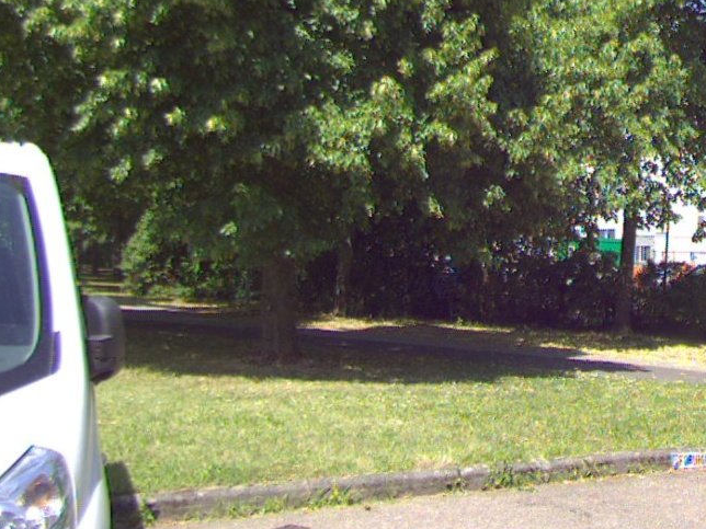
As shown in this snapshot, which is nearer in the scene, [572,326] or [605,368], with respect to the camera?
[605,368]

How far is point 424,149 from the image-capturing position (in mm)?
12559

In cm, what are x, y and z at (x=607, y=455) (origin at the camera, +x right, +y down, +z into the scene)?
(176, 129, 739)

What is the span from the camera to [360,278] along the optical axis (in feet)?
89.7

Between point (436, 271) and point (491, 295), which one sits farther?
point (436, 271)

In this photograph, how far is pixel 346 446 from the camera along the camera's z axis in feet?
25.1

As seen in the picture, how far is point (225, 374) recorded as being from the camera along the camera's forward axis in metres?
12.5

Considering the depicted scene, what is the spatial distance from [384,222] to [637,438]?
18684mm

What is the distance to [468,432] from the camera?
8.28 metres

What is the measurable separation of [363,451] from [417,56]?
533 cm

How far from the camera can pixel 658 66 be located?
16225mm

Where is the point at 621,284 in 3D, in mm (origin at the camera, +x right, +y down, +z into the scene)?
(4954, 349, 19757)

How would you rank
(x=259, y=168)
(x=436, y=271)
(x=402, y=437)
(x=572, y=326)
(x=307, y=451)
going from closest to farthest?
(x=307, y=451) < (x=402, y=437) < (x=259, y=168) < (x=572, y=326) < (x=436, y=271)

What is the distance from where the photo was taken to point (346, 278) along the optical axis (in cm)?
2744

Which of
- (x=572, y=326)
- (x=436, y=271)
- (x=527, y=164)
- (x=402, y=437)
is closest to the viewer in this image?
(x=402, y=437)

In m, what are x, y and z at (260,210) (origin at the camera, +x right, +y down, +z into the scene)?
(-0.94, -0.55, 12.04)

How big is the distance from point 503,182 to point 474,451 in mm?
6344

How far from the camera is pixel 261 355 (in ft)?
46.2

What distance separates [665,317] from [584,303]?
5.98ft

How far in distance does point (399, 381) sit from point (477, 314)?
11949 mm

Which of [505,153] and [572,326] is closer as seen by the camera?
[505,153]

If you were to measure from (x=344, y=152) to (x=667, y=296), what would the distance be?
34.7 ft

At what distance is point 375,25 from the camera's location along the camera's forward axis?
11.6 meters
